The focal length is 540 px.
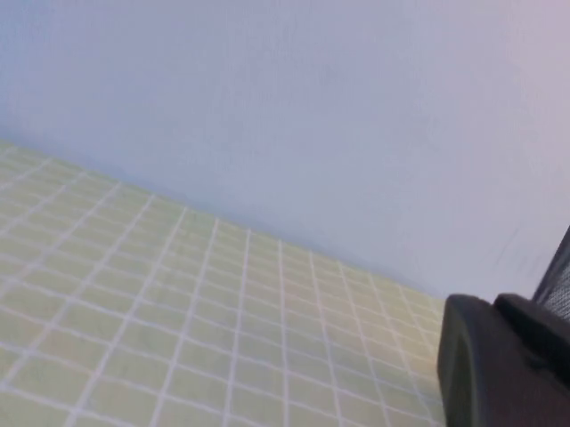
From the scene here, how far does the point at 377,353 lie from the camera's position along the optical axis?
0.564 meters

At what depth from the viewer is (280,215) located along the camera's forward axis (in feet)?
2.546

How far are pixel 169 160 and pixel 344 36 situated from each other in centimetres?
28.7

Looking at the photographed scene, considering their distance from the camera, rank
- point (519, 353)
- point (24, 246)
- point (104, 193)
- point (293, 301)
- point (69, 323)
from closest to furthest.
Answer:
point (519, 353)
point (69, 323)
point (24, 246)
point (293, 301)
point (104, 193)

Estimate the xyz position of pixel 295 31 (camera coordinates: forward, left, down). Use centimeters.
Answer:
(68.9, -1.7, -24.2)

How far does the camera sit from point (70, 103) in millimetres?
722

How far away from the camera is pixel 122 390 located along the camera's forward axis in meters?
0.369

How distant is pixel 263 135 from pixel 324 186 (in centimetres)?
11.3

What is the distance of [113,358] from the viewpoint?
396mm

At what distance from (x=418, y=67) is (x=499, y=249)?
0.294 metres

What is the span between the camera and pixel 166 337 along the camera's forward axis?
0.444 meters

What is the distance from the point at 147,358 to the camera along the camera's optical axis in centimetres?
41.0

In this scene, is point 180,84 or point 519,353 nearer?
point 519,353

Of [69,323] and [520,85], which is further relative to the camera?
[520,85]

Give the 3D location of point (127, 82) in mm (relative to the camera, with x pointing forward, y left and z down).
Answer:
(712, 202, -183)

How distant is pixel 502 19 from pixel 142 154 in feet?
1.650

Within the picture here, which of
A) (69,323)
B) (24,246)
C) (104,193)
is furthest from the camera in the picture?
(104,193)

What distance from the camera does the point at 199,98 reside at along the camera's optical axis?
0.719m

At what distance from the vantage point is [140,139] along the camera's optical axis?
738mm

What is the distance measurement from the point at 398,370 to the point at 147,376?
269 mm

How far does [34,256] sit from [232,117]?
33.7 cm

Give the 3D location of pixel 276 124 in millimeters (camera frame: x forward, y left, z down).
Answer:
(731, 7, -132)

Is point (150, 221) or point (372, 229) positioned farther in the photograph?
point (372, 229)
